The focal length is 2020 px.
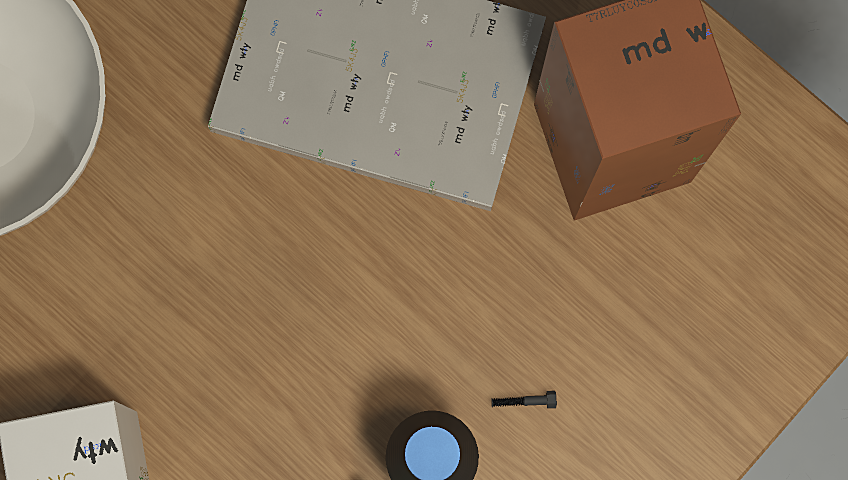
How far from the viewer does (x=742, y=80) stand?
1260 mm

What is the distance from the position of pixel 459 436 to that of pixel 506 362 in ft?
0.376

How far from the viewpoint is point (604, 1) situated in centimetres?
126.7

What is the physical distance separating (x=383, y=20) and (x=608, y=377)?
10.23 inches

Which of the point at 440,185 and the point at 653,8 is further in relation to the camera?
the point at 440,185

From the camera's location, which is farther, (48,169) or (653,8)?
(48,169)

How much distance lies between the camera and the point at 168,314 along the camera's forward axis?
1237mm

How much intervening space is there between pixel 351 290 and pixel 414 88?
0.130 m

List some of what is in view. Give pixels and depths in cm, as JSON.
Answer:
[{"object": "bottle", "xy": [432, 449], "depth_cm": 110.4}, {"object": "box", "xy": [632, 101], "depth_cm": 105.1}]

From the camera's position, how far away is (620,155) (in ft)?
3.461

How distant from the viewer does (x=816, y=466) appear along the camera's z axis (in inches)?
77.52

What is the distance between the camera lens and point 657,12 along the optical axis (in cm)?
105.8

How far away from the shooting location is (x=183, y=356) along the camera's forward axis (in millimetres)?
1234

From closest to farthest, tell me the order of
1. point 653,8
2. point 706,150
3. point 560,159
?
1. point 653,8
2. point 706,150
3. point 560,159

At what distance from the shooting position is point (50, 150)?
1243 mm

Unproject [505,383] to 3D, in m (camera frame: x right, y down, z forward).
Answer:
(0.050, 0.088, 1.231)

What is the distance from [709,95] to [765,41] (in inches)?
39.73

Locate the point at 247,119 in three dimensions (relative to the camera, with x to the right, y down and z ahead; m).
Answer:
(-0.108, -0.074, 1.238)
